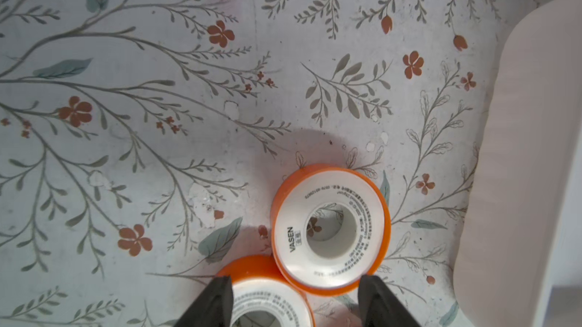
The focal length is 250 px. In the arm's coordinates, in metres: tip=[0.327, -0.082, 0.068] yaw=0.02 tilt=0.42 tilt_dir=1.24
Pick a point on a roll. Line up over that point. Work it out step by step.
Roll: pixel (330, 215)
Spot straight below the gripper: (291, 241)
Error right in the picture ≈ 0.029 m
Error up in the picture ≈ 0.004 m
Picture right, in the arm's axes = (cos(yaw), sin(yaw)) = (cos(0.02), sin(0.02)) = (1.000, 0.020)
Picture up, in the arm's axes = (-sin(yaw), cos(yaw)) = (-0.020, 1.000)
Move = error right × picture right + error up × picture up = 0.029 × (1.000, 0.020) + 0.004 × (-0.020, 1.000) = (0.029, 0.005) m
New position = tip + move = (0.327, -0.082) + (0.029, 0.005) = (0.356, -0.077) m
Distance to move = √(0.029² + 0.005²) = 0.029 m
Already lined up (within 0.02 m)? 0.029 ≥ 0.02, so no
